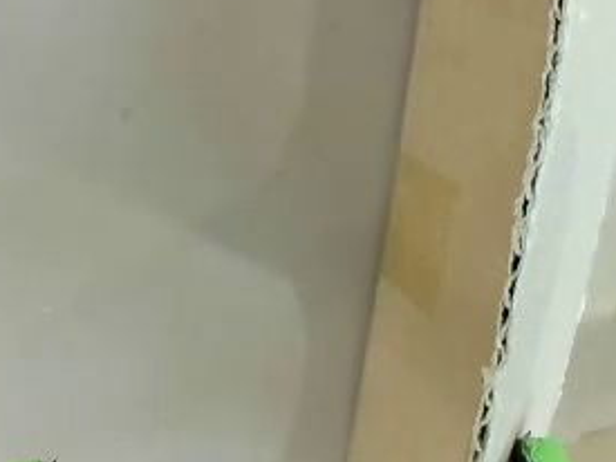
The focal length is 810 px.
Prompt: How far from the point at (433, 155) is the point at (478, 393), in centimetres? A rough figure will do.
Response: 8cm.

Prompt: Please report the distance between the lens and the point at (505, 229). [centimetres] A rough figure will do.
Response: 23cm.

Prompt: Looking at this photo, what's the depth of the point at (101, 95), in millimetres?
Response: 247mm.

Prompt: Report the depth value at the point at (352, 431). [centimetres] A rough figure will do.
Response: 33cm.

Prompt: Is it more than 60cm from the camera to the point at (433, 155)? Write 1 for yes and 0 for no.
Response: 0

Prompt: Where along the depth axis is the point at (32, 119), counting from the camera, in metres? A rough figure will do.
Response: 0.24m.

